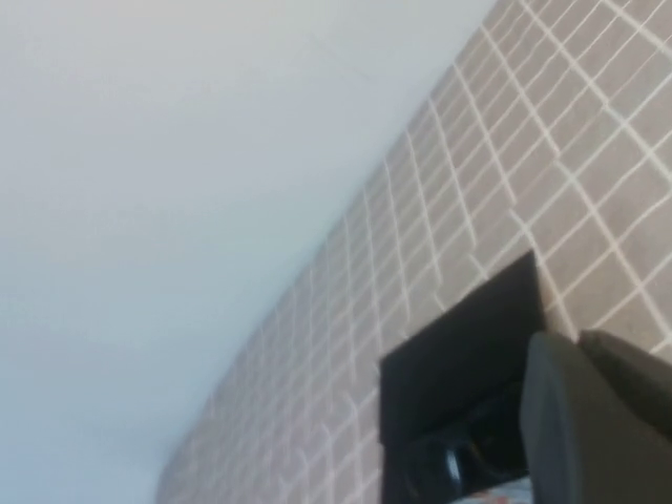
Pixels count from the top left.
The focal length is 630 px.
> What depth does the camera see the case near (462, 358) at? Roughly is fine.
410 mm.
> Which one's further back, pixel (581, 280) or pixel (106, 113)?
Pixel (106, 113).
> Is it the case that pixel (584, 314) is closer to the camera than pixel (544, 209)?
Yes.
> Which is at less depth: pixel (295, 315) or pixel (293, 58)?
Pixel (293, 58).
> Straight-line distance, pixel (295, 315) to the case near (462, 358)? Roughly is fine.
491 mm.
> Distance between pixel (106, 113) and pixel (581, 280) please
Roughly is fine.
610 mm.
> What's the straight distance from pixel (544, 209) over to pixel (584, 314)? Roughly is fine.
111 mm.
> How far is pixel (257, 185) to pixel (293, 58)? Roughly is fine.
178 mm.
